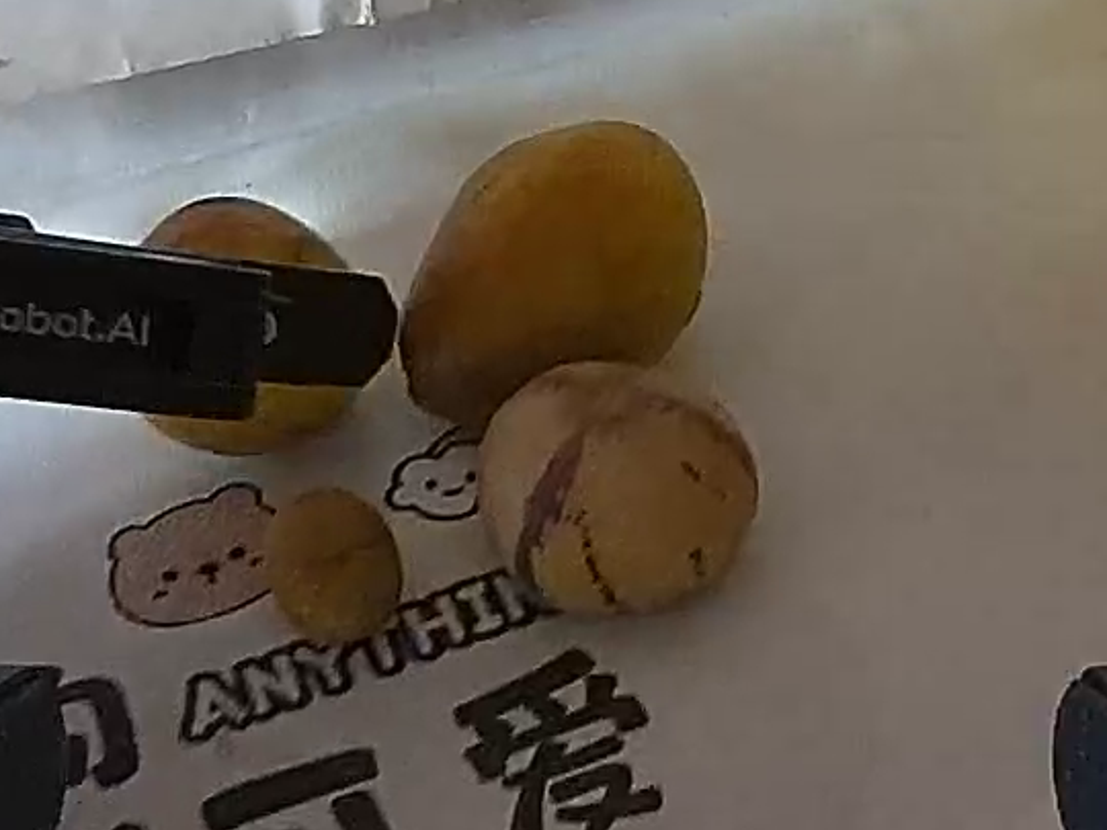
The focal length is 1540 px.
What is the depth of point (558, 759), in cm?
26.3
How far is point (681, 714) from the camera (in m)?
0.27
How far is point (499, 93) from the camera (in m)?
0.41
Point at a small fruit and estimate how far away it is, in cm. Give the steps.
Location: (616, 476)
Opposite edges: (482, 488), (757, 488)
Span in the image = 757 − 482 = 275 px
Physical span ≈ 5.0 cm
Depth = focal length × physical span / span in the image = 1540 × 5.0 / 275 = 28.0 cm
